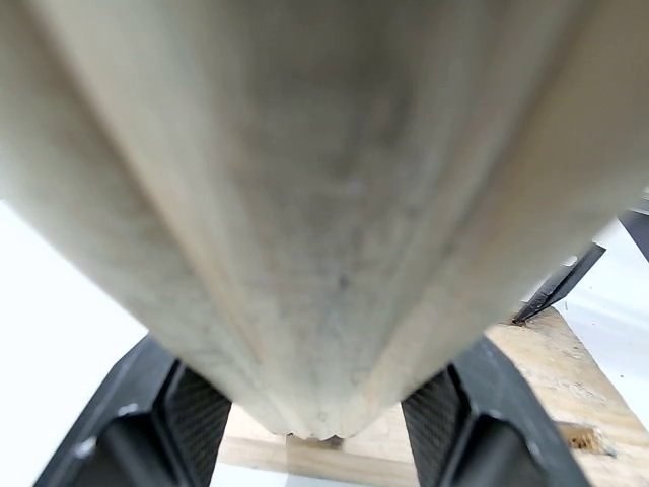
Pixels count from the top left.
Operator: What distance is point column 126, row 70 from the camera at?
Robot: It's about 1.1 in away.
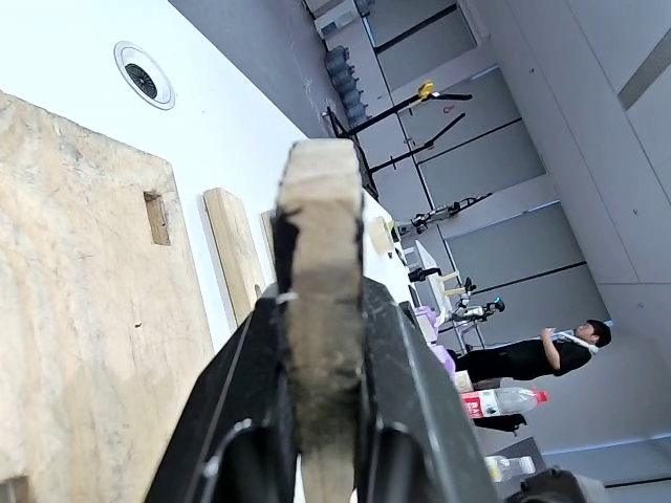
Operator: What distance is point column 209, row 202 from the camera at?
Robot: It's about 11.4 in away.
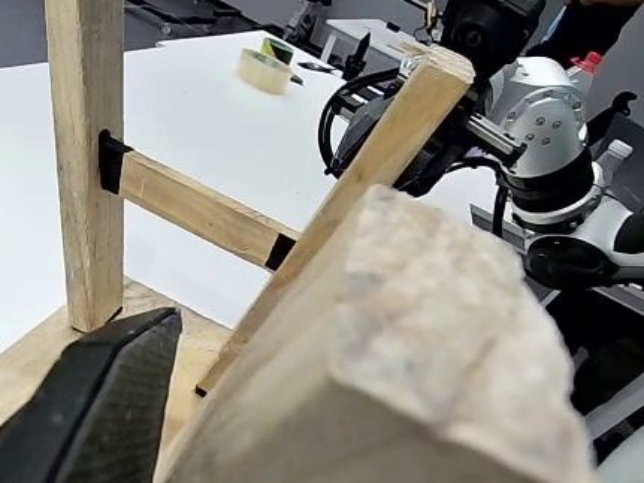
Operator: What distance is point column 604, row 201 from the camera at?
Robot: It's about 17.0 in away.
